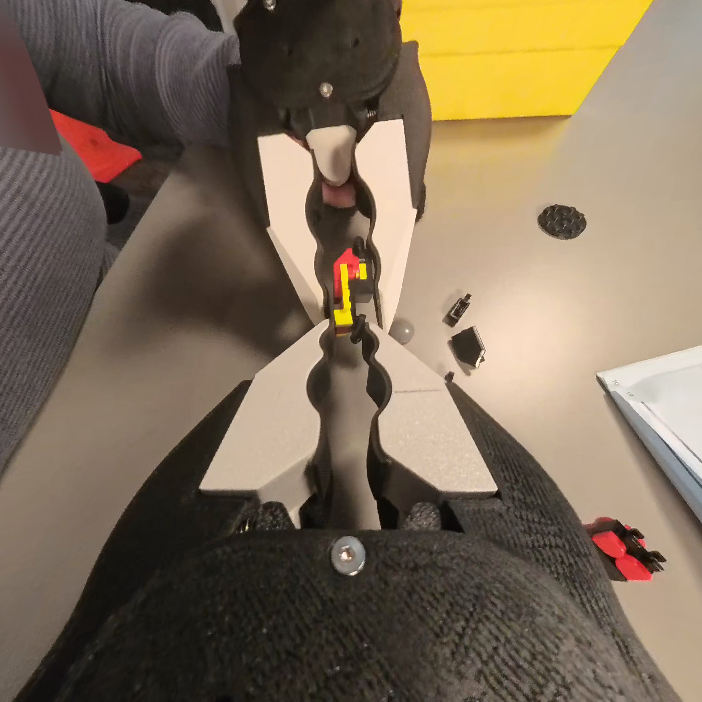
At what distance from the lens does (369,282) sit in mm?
146

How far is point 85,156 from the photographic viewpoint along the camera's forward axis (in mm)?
1306

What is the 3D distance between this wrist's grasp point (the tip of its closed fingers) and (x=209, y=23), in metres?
1.183

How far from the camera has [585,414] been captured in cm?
16.4

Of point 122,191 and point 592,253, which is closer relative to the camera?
point 592,253

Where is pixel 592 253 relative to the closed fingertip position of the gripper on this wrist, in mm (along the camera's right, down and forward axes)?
(175, -56, 59)

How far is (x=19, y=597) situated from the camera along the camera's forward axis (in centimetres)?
13.5

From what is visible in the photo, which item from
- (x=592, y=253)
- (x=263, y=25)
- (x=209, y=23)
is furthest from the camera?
(x=209, y=23)

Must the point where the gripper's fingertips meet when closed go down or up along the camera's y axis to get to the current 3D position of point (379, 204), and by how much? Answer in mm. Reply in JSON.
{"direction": "up", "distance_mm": 58}

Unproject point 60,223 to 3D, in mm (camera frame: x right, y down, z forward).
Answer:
(-169, -74, 171)

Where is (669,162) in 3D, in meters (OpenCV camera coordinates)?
(0.272, -0.161, 0.252)

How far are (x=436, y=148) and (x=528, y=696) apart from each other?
13.06 inches

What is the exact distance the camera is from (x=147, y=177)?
143.1 centimetres

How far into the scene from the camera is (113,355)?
188 millimetres

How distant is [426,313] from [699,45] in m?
0.494

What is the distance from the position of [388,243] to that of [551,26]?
24.5cm

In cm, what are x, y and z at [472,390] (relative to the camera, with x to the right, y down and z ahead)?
(7.1, 2.3, 17.2)

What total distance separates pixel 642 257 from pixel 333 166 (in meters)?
0.224

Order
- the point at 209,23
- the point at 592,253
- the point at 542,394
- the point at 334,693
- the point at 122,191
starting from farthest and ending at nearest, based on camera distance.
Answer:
the point at 209,23 > the point at 122,191 > the point at 592,253 > the point at 542,394 > the point at 334,693

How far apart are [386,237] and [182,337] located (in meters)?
0.144

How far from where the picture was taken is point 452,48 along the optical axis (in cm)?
23.5

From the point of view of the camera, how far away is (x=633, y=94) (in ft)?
0.975

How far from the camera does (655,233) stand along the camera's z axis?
218 mm

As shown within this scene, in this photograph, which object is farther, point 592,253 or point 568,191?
point 568,191

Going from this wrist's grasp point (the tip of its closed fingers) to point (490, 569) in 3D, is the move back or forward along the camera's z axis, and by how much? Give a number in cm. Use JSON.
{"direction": "back", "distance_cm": 10.5}

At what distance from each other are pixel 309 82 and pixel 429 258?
0.406 ft

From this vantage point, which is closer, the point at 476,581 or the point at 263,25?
the point at 476,581
